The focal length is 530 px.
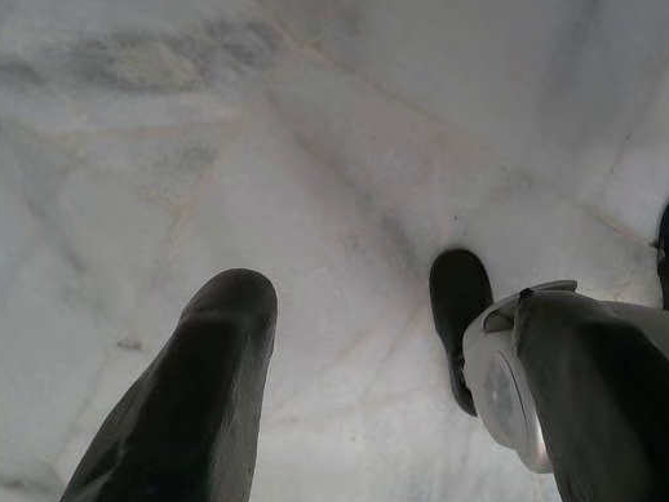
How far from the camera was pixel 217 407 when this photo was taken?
63mm

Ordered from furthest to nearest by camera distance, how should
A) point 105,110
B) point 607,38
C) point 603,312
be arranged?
point 105,110 → point 607,38 → point 603,312

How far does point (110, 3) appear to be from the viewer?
25.76 inches

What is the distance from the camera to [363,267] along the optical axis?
644 mm

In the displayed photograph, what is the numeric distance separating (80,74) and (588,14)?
0.617 meters

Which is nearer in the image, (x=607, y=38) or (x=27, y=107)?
(x=607, y=38)

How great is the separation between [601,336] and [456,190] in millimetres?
564

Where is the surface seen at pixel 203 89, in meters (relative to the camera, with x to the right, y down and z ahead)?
(-0.159, -0.198, 0.648)

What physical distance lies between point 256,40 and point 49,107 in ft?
0.913

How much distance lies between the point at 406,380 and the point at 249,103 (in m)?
0.391

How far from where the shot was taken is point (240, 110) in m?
0.645

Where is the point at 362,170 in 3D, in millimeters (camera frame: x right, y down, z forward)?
(36, -96, 634)

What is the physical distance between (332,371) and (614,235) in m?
0.374

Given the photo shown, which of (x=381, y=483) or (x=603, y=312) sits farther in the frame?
(x=381, y=483)

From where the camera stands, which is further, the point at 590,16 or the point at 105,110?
the point at 105,110

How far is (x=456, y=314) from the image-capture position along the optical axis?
59.8 centimetres

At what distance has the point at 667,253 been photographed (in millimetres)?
587

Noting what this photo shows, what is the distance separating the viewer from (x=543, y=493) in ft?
2.095

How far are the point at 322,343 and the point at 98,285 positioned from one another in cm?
29.7

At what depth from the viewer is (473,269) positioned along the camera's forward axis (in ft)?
1.995

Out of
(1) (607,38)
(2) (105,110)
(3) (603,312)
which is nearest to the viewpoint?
(3) (603,312)

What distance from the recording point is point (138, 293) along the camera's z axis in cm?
67.7

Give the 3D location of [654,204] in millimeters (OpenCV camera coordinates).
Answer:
(374, -54, 596)
